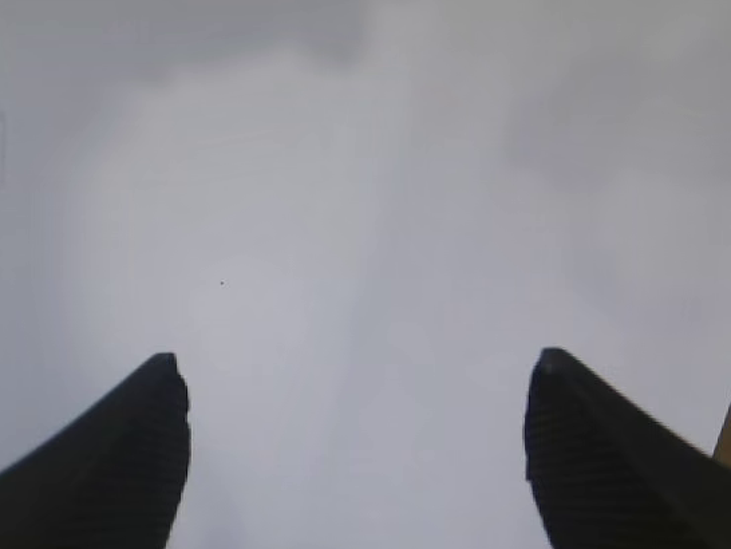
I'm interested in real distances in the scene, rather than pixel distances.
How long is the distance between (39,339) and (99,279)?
0.109 ft

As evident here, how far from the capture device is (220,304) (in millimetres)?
276

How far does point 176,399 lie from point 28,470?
0.03 metres

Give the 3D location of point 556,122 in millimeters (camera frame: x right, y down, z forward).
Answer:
(85, -68, 289)

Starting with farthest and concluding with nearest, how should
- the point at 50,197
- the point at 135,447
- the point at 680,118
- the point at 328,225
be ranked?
1. the point at 680,118
2. the point at 328,225
3. the point at 50,197
4. the point at 135,447

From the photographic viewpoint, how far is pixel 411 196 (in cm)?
28.3

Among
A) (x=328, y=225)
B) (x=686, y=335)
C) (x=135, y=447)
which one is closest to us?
(x=135, y=447)

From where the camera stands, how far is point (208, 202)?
26.3 cm

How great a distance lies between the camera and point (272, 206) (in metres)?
0.27

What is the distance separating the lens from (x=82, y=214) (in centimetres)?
25.4

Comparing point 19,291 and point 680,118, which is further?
point 680,118

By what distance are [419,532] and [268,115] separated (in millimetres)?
211

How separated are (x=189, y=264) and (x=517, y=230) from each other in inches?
5.72

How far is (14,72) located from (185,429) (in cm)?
18.2

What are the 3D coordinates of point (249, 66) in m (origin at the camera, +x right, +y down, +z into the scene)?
(-0.045, -0.082, 0.253)

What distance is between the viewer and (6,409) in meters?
0.27

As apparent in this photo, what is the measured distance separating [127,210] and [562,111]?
18.9 centimetres

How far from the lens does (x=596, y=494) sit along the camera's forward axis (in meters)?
0.09

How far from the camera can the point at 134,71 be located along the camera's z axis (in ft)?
0.80

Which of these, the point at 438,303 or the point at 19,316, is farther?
the point at 438,303

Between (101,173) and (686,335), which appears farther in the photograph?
(686,335)

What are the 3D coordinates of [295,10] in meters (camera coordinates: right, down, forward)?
(-0.027, -0.103, 0.251)

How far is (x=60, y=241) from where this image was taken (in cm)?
25.5
